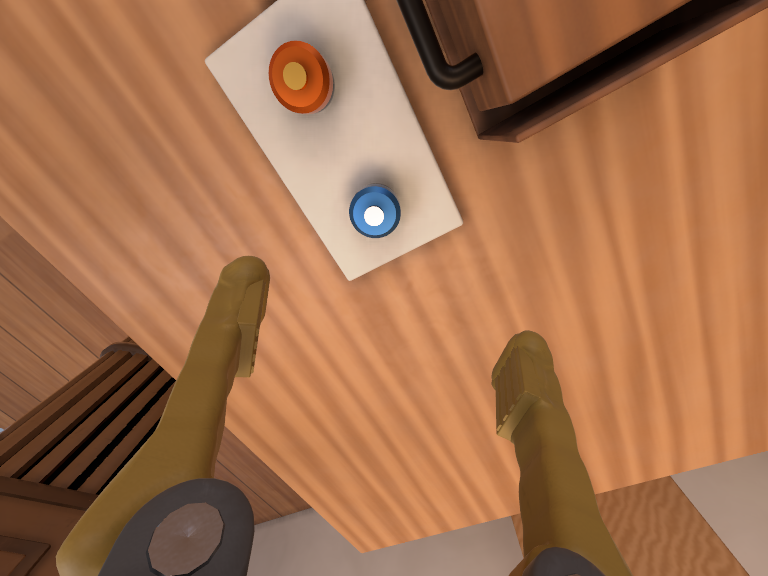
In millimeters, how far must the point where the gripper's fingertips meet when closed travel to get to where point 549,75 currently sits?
175

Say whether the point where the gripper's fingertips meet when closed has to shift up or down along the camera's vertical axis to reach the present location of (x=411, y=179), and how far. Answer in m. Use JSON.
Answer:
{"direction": "up", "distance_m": 0.112}

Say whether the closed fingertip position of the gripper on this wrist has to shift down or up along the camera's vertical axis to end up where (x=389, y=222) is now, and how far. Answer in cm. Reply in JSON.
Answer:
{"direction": "up", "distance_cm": 7.0}

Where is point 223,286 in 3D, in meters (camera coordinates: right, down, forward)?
(-0.054, -0.001, 0.106)

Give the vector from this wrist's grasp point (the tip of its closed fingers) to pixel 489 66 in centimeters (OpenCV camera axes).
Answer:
(6.3, -15.1, 5.9)

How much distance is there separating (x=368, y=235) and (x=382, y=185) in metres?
0.044

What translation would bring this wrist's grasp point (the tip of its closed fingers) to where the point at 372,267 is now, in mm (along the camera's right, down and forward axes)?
(-14, -35, 186)

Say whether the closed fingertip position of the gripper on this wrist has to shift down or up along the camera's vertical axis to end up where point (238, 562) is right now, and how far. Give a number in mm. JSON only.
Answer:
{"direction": "down", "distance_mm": 24}

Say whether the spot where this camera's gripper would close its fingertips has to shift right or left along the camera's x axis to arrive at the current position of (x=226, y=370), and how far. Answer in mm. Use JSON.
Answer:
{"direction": "left", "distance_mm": 42}

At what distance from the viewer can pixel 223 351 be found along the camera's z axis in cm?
8.2

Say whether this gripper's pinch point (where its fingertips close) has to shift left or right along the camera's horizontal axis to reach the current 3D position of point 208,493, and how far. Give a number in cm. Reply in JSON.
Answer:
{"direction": "left", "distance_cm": 3.0}

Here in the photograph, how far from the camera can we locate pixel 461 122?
0.889 ft

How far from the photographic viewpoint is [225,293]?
0.103m

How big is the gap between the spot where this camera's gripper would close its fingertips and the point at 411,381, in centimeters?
28.9

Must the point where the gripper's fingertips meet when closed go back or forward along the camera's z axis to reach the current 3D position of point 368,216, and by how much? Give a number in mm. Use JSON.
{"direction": "forward", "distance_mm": 123}

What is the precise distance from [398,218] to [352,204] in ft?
0.132

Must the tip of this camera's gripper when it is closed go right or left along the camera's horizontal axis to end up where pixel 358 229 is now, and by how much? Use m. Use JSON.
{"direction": "left", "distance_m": 0.024}

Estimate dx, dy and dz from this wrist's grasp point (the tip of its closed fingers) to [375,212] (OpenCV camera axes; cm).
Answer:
(-0.9, -7.6, 12.1)

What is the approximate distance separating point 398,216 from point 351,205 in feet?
0.133

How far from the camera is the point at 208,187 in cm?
30.3
